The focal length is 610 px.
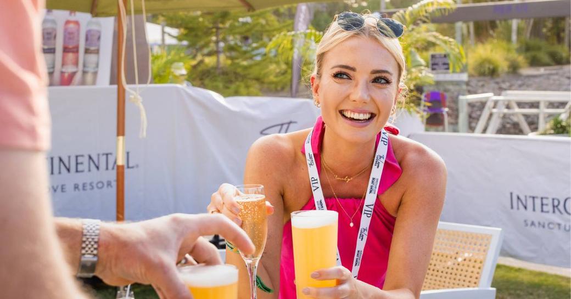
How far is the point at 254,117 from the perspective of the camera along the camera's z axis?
267 inches

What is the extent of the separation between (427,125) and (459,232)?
1045cm

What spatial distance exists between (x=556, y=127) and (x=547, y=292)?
5.56 m

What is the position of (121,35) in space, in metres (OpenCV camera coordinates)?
(-1.08, -0.75, 4.02)

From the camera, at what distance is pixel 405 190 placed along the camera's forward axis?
2.44 metres

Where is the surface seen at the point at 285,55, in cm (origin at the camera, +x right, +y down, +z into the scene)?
(1, -179, 1162)

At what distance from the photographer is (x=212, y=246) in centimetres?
116

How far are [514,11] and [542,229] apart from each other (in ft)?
30.8

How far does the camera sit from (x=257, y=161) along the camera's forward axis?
8.25 ft

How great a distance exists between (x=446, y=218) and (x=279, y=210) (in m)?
4.20

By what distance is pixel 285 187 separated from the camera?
2520mm

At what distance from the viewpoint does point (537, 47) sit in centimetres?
2495

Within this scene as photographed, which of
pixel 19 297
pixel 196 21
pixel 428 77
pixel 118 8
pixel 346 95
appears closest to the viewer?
pixel 19 297

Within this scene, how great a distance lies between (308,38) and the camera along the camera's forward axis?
407 inches

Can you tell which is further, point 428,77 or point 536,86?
point 536,86

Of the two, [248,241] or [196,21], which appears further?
[196,21]

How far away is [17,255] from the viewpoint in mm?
672

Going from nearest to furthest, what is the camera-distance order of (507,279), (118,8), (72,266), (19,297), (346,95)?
(19,297), (72,266), (346,95), (118,8), (507,279)

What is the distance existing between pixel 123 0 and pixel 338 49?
224 centimetres

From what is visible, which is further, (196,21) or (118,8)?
(196,21)

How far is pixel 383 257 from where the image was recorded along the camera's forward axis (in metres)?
2.49

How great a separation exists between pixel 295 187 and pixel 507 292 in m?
3.62

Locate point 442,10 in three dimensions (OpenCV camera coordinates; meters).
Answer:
(3.31, -2.93, 12.88)
